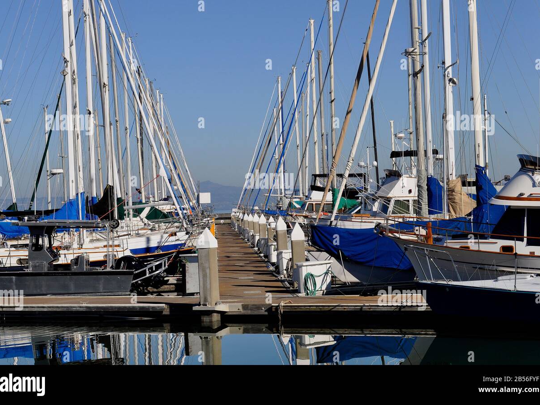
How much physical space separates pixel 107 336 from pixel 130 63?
2113 cm

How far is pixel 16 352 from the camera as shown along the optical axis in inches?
555

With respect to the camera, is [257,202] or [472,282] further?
[257,202]

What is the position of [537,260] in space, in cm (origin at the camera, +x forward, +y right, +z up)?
(1552, 658, -143)

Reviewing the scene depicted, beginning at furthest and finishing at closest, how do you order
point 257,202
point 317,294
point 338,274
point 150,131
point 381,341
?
point 257,202 → point 150,131 → point 338,274 → point 317,294 → point 381,341

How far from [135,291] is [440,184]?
1134 cm

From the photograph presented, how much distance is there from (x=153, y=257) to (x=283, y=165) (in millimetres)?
33548

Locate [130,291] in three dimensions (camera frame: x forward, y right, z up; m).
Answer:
(18.36, -4.06, -2.59)

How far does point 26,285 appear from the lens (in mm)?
17868

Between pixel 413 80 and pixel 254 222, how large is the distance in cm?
1564

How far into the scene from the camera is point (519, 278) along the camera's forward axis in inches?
589

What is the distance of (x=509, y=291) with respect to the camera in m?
13.8

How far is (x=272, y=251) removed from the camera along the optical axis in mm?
24688

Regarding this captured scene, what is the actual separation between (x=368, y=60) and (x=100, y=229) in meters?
17.1

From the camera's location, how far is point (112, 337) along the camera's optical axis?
15418 mm

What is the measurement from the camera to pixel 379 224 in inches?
745

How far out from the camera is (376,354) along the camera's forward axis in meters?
13.6

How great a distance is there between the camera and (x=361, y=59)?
75.8 feet

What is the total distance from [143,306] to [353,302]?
5.34m

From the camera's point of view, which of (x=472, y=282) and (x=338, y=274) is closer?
(x=472, y=282)

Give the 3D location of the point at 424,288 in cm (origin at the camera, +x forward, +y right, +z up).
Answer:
(1507, 369, -205)

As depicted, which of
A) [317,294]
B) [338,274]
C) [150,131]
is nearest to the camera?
[317,294]

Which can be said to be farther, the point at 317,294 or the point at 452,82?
the point at 452,82
